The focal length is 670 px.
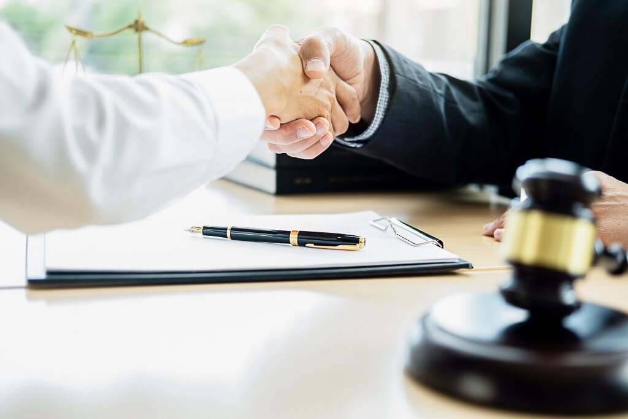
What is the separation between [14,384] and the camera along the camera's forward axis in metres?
0.44

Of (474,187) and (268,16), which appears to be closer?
(474,187)

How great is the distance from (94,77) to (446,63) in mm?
2107

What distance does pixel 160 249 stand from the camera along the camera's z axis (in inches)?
29.0

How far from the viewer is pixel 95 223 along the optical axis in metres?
0.57

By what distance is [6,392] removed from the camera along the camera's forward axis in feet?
1.40

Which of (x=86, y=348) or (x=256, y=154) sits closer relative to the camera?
(x=86, y=348)

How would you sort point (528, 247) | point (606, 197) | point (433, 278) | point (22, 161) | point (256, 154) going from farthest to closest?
point (256, 154) → point (606, 197) → point (433, 278) → point (22, 161) → point (528, 247)

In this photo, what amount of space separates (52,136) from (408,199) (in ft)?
2.71

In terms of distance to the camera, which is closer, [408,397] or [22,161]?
[408,397]

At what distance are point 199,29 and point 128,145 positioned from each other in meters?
3.83

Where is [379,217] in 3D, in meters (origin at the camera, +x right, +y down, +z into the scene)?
(0.09, 0.01, 0.93)

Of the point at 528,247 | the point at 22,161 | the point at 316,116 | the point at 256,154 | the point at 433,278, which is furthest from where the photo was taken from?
the point at 256,154

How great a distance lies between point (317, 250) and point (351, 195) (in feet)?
1.75

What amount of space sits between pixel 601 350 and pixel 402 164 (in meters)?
0.78

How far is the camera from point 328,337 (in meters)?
0.54

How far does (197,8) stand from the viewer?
4148 millimetres

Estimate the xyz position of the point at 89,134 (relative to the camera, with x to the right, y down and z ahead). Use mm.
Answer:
(-179, -60, 535)

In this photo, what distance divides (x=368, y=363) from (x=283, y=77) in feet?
1.66

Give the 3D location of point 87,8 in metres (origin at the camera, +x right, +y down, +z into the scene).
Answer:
(-1.20, -1.07, 3.58)

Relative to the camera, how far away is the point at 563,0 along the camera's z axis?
2113 mm

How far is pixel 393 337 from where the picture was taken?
542 millimetres

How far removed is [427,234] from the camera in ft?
2.79
